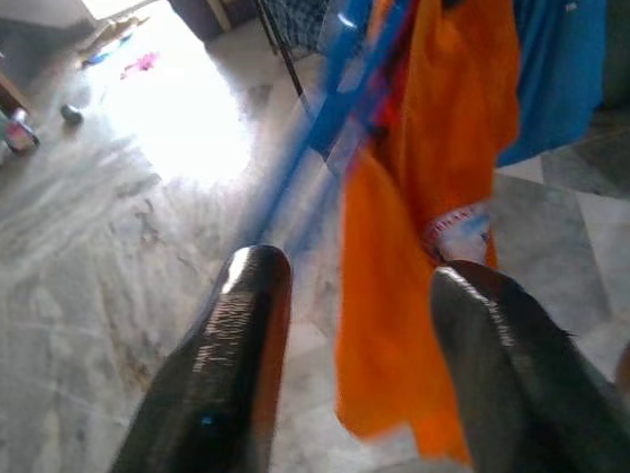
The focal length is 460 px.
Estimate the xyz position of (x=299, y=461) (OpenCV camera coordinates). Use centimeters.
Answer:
(-2.8, 41.5, 84.0)

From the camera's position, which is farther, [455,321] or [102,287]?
[102,287]

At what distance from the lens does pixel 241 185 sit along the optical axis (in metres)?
1.387

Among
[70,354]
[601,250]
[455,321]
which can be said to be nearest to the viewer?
[455,321]

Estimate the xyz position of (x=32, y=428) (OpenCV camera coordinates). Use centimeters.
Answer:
(-64.7, 43.9, 106.2)

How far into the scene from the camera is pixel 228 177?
1.431 m

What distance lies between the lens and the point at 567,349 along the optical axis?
0.207ft

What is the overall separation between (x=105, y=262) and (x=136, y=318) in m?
0.276

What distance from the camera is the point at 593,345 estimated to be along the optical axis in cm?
80.8

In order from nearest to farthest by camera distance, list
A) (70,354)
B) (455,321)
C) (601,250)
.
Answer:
(455,321) → (601,250) → (70,354)

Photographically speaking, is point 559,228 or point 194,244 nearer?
point 559,228

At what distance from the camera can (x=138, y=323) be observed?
3.795ft

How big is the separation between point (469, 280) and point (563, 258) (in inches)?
37.87

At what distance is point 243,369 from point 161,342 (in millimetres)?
1115

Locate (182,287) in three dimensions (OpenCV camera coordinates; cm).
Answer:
(-33.9, 13.1, 119.1)

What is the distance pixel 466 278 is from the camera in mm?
85

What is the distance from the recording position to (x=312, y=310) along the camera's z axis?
3.373ft

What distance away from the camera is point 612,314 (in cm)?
82.7

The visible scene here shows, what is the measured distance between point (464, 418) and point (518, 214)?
40.74 inches

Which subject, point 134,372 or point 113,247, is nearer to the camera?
point 134,372

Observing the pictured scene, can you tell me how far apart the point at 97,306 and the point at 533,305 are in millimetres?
1336

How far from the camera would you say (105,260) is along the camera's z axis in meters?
1.358

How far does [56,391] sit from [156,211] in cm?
57.0
